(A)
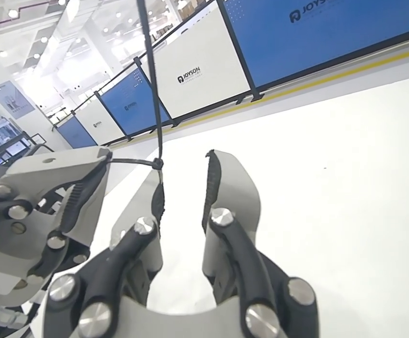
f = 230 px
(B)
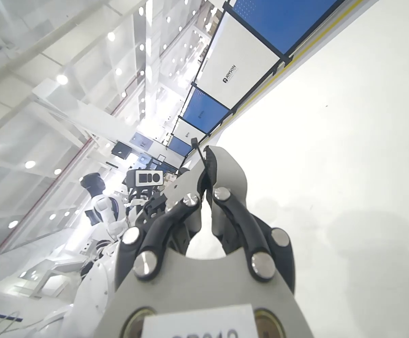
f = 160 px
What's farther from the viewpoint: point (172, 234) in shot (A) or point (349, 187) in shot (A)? Point (172, 234) in shot (A)
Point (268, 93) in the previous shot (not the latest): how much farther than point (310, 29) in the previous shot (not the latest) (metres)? 0.45 meters
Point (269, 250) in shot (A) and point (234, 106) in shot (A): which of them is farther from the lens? Point (234, 106) in shot (A)
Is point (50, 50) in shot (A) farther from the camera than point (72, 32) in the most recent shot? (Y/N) Y
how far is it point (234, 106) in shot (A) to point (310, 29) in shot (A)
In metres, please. 0.97 meters
